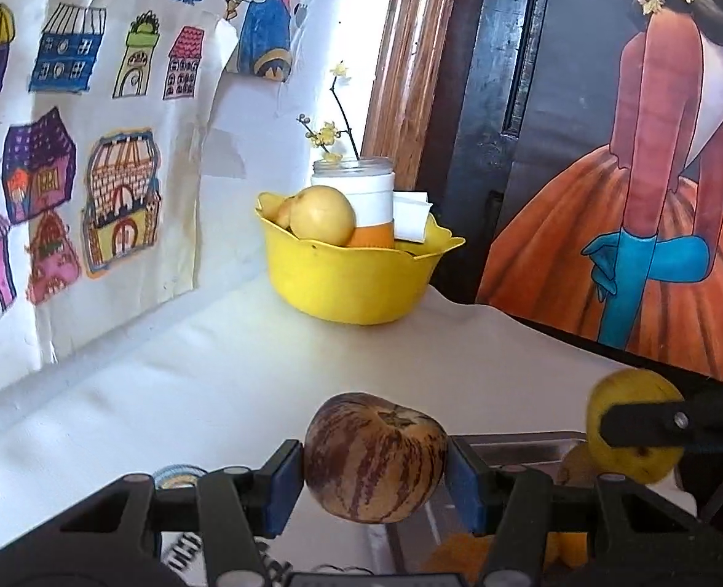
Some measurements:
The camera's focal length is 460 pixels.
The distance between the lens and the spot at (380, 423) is 12.7 cm.
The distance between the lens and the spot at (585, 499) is 8.3 cm.
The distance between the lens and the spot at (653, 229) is 67.2 cm.
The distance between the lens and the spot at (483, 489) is 9.6 cm.
